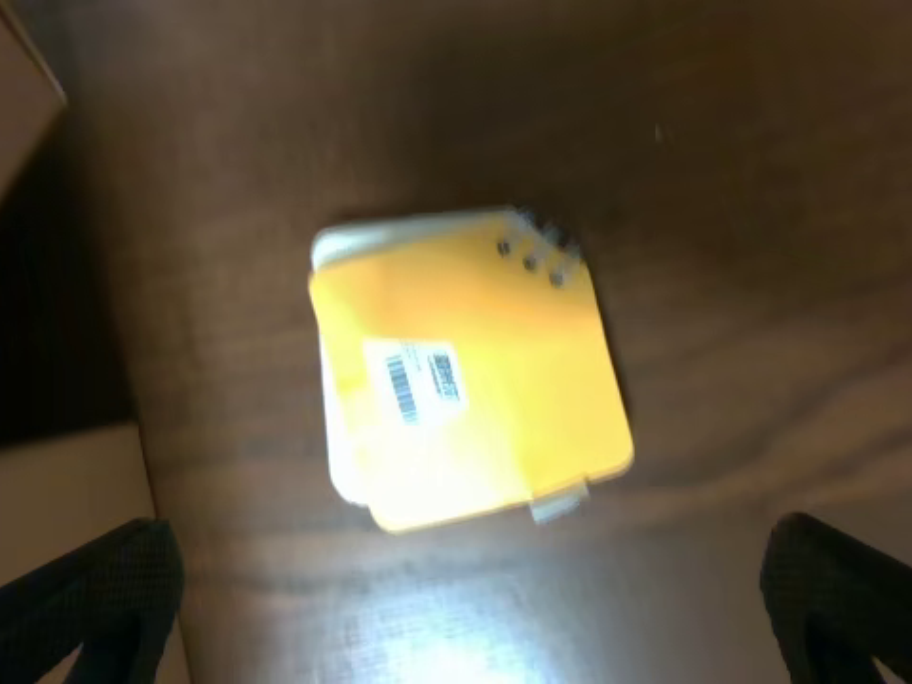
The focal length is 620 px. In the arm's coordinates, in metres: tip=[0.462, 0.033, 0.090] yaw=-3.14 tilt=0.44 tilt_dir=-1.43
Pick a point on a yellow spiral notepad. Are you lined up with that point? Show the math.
Yellow spiral notepad: at (475, 411)
Spot straight below the gripper: (487, 462)
Gap right in the image ≈ -0.004 m
Gap up in the image ≈ 0.015 m
Image right, in the arm's axes = (cos(yaw), sin(yaw)) = (cos(-3.14), sin(-3.14)) = (-1.000, -0.002)
Image up, in the arm's axes = (-sin(yaw), cos(yaw)) = (0.002, -1.000)
Move = gap right × image right + gap up × image up = -0.004 × (-1.000, -0.002) + 0.015 × (0.002, -1.000) = (0.004, -0.015) m
New position = tip + move = (0.462, 0.033) + (0.004, -0.015) = (0.466, 0.018) m
Distance to move = √(0.004² + (-0.015)²) = 0.016 m
Lined up (within 0.02 m)? 0.016 < 0.02, so yes
